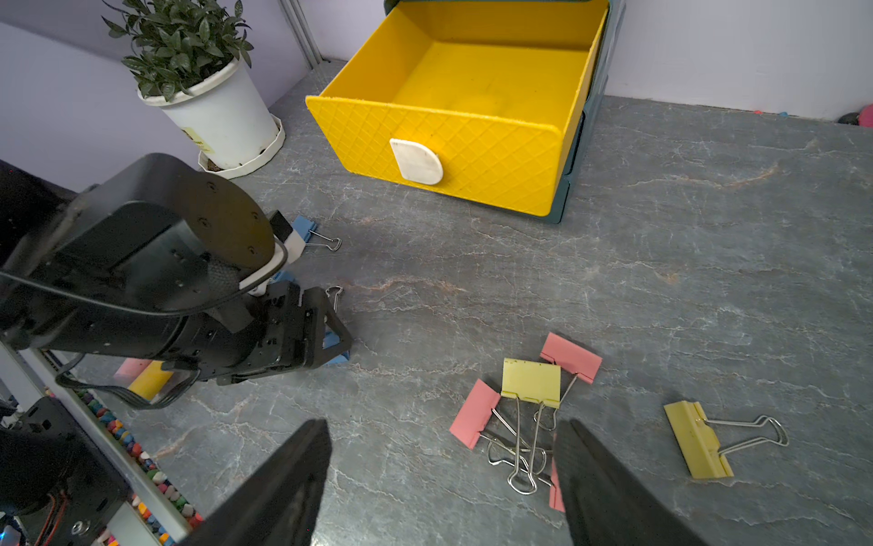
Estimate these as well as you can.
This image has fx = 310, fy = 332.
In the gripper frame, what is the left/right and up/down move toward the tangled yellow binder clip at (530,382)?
Shift 8.2cm to the right and 12.5cm down.

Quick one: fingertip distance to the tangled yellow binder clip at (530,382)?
Looks like 20.7cm.

